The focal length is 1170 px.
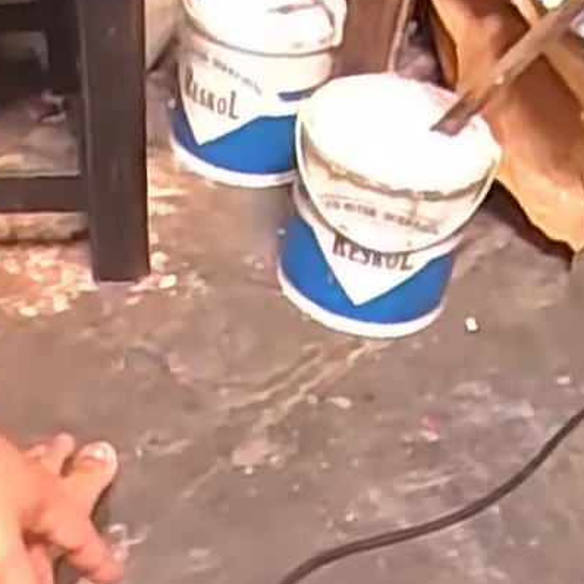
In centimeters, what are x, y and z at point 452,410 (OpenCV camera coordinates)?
(13.9, 10.1, 103.6)

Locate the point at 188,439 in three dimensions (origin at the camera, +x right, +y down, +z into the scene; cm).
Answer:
(-8.6, 12.1, 98.1)

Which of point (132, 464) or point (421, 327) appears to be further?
point (421, 327)

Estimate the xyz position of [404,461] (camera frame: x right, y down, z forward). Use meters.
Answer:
(0.092, 0.139, 0.990)

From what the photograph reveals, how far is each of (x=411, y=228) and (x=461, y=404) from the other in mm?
164

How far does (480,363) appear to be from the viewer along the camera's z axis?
108.1 centimetres

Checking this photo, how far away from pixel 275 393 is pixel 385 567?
18.2 centimetres

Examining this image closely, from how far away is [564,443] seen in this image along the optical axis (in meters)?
1.027

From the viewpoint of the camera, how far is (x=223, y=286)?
109.9 cm

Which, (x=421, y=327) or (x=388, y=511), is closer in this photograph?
(x=388, y=511)

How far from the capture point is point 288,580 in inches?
35.29

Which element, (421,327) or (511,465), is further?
(421,327)

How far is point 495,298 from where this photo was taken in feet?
3.742

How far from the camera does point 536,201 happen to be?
114.8cm

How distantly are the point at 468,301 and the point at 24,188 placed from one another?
431 millimetres

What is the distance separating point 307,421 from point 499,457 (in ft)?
0.534

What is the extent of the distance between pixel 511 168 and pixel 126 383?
43.4 cm

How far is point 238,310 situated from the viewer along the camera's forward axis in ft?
3.559

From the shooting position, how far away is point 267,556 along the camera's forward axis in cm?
91.2

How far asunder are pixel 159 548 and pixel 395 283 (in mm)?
315

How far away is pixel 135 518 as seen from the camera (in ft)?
2.999
